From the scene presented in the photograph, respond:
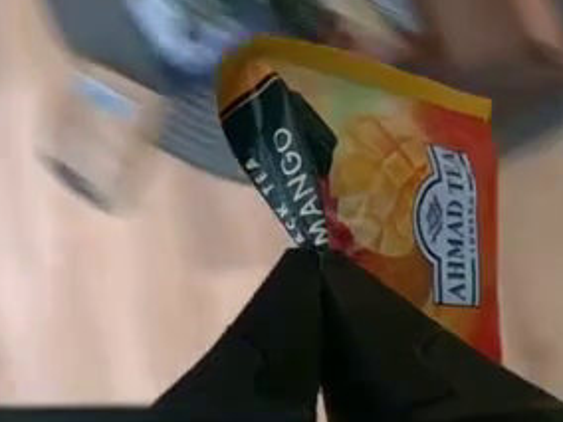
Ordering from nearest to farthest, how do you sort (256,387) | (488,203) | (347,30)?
(256,387) → (488,203) → (347,30)

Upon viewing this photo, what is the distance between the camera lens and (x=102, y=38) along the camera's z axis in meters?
0.329

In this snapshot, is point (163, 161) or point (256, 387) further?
point (163, 161)

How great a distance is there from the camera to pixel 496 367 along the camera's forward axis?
68 millimetres

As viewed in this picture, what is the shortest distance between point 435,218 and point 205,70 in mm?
185

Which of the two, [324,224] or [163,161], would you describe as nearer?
[324,224]

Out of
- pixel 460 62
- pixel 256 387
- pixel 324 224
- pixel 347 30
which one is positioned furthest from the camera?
pixel 460 62

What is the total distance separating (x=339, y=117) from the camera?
0.123 metres

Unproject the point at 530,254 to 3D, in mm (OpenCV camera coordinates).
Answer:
(90, 16, 238)

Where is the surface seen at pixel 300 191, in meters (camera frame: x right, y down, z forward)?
(0.003, -0.004, 0.116)

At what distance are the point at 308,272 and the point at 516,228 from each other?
16.6 centimetres

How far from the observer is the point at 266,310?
0.082 meters

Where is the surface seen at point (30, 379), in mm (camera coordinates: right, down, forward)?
(-150, 100, 384)

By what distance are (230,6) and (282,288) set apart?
0.699 ft

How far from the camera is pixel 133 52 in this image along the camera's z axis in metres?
0.319

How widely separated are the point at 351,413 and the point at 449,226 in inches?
2.30

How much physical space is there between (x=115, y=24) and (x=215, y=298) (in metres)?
0.148

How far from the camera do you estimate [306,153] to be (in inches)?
4.60

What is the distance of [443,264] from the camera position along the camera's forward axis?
0.414 feet

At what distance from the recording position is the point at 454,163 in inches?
5.28

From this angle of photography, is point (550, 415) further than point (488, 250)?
No

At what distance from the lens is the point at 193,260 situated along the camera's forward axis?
1.033ft

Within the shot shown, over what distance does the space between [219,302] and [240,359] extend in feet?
0.800
